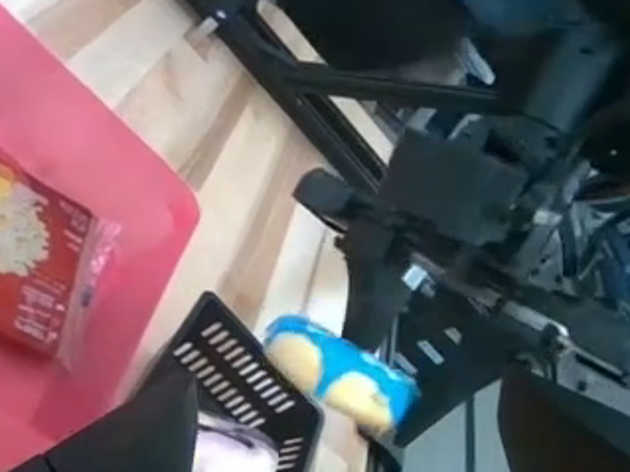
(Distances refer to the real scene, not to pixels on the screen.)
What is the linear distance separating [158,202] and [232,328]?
8.9cm

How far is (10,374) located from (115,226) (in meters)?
0.119

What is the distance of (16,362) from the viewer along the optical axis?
31.1cm

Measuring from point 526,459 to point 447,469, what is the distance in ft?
8.181

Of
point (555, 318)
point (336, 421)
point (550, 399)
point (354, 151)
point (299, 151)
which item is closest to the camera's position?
point (550, 399)

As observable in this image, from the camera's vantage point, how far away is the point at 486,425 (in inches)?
111.73

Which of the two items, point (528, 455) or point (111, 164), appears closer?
point (528, 455)

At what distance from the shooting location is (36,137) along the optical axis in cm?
37.4

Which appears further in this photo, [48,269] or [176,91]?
[176,91]

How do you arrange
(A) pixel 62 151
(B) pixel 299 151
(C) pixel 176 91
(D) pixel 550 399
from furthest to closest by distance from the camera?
1. (B) pixel 299 151
2. (C) pixel 176 91
3. (A) pixel 62 151
4. (D) pixel 550 399

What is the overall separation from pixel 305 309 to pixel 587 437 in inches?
18.44

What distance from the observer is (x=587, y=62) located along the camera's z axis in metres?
0.289

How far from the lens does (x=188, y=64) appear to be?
588mm

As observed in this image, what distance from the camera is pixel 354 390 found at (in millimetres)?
294

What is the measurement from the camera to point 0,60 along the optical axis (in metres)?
0.348

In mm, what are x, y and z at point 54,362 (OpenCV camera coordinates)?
(-133, 65, 319)

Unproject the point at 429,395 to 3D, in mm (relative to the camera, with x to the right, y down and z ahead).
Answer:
(54, 76, 298)

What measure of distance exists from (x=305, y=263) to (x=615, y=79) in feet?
1.101

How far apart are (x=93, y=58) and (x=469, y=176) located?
13.55 inches

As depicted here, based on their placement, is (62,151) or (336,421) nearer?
(62,151)

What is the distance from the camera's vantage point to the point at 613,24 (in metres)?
0.288

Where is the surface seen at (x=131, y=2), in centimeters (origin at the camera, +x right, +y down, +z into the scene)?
(-15.8, -19.9, 56.2)

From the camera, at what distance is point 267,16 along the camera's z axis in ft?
2.500
